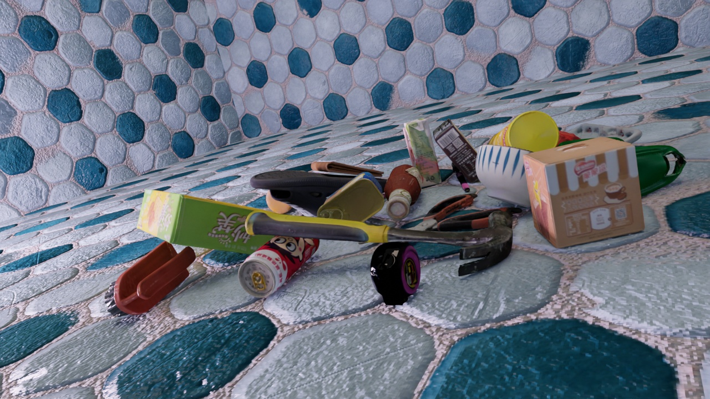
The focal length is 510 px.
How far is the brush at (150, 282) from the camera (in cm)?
68.6
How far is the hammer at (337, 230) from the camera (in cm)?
60.7
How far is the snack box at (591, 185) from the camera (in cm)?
56.1
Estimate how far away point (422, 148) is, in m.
0.929
